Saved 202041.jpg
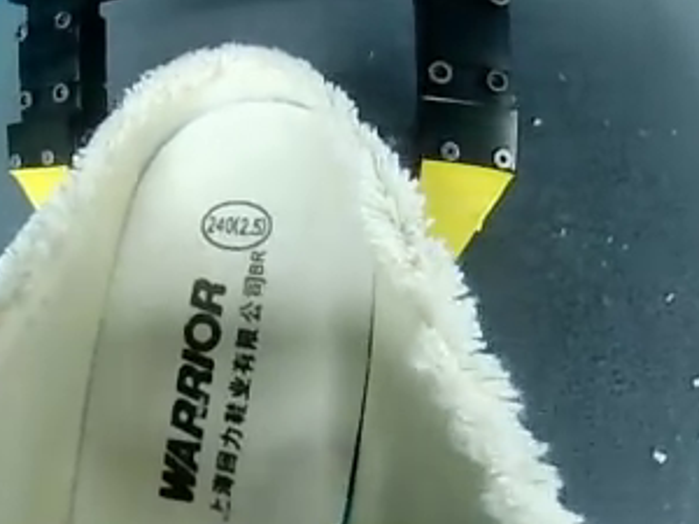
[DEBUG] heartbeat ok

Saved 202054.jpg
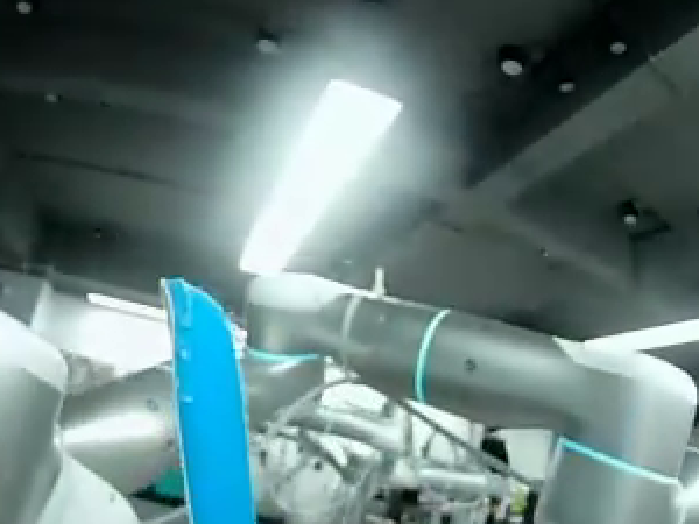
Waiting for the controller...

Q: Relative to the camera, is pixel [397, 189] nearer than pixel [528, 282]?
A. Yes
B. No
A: A
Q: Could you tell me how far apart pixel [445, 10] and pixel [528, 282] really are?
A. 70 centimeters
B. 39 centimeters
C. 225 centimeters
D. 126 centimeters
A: C
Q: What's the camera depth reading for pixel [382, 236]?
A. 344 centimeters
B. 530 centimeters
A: A
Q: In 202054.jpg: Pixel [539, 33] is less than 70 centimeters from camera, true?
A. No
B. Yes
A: A
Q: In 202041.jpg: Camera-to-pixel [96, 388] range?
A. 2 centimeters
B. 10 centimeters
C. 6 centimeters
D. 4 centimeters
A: B
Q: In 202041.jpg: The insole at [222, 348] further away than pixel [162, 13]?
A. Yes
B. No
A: B
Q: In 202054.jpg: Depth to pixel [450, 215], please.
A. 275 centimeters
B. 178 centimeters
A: A
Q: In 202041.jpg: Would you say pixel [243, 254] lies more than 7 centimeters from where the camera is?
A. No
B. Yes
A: B
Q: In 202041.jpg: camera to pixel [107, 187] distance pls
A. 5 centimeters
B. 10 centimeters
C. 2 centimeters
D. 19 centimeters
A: B
